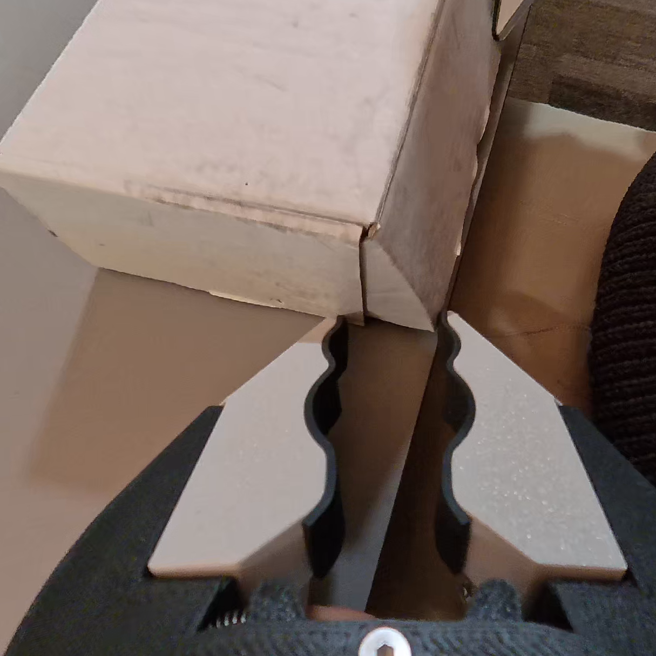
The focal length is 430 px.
the spot at (364,176) depth (from camera):
115 mm.
the spot at (600,389) camera depth:
147 mm.
nearest to cam (the spot at (485,275)|the spot at (268,482)):
The spot at (268,482).
camera range to the spot at (330,373):
104 mm.
the spot at (388,139) / the spot at (268,482) distance:
92 mm.
